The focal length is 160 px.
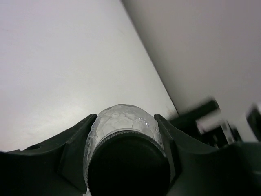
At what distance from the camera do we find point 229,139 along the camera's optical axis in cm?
23.3

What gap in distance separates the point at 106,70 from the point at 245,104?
1.853 feet

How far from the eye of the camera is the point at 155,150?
87 mm

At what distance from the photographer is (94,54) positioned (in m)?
0.58

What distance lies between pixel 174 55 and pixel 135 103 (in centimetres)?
30.9

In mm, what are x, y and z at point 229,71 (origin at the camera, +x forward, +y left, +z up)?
(625, -386, 115)

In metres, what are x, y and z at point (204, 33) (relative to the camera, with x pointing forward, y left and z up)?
(0.633, -0.291, 0.267)

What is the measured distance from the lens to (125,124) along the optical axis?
0.10 meters

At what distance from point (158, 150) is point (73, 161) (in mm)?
48

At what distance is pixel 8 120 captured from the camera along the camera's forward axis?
1.210 feet

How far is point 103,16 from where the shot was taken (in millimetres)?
666

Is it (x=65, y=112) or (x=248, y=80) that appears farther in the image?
(x=248, y=80)

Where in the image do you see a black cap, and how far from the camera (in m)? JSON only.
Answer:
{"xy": [128, 167], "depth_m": 0.085}

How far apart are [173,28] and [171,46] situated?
3.03 inches

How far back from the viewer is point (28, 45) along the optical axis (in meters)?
0.44

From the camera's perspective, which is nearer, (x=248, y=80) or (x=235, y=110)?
(x=248, y=80)

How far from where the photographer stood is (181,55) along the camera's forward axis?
728 mm

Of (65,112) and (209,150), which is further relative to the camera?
(65,112)
